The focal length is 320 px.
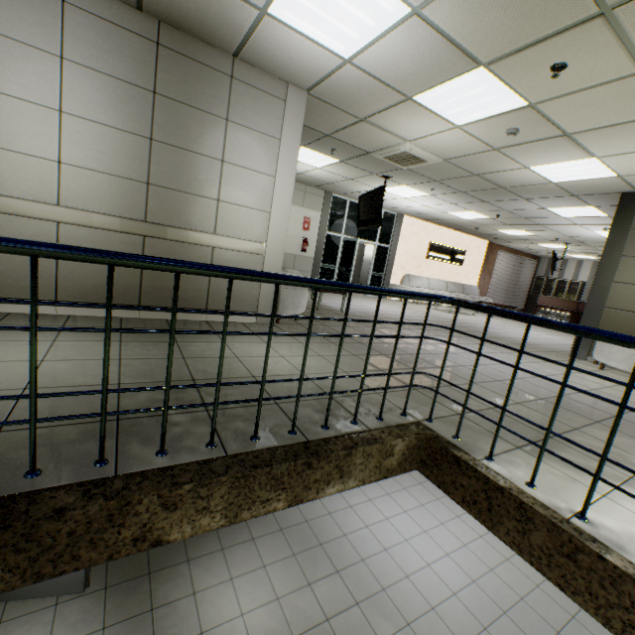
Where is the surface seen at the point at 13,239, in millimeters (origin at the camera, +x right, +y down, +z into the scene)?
(-1099, -281, 1147)

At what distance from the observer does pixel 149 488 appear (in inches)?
54.6

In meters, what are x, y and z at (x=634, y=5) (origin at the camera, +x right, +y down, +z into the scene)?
(2.33, -2.30, 2.34)

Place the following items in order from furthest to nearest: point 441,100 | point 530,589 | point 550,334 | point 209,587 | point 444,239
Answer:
1. point 444,239
2. point 550,334
3. point 530,589
4. point 209,587
5. point 441,100

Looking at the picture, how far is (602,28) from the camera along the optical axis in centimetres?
257

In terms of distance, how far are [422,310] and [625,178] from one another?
603 cm

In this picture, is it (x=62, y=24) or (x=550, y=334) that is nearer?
(x=62, y=24)

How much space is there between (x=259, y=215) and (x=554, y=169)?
203 inches

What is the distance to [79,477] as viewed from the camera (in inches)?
54.4

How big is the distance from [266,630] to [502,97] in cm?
707

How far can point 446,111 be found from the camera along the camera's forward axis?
13.9 ft

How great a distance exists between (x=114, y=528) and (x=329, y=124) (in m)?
5.77

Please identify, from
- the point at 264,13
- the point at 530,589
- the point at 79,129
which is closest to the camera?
the point at 264,13

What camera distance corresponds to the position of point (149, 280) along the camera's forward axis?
13.0 feet

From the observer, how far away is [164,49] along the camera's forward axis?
351cm

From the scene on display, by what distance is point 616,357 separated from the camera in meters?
5.41

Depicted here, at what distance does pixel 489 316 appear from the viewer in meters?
2.13

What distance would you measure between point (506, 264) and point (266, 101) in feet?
52.5

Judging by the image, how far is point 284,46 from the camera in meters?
3.47

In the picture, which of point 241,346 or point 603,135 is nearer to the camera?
point 241,346

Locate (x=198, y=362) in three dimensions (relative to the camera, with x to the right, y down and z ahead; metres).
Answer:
(-1.08, 0.41, 2.89)

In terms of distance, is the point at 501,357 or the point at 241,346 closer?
the point at 241,346

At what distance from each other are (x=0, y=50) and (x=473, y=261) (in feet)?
52.5
